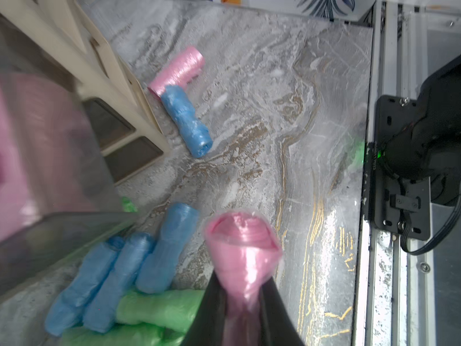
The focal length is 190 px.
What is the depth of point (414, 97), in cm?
31.5
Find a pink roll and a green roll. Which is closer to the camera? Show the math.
Pink roll: pixel (184, 67), depth ~ 32.8 cm
Green roll: pixel (144, 334), depth ~ 21.8 cm
Depths: 21.8 < 32.8
Closer: green roll
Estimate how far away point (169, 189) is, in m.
0.296
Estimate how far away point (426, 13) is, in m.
0.364
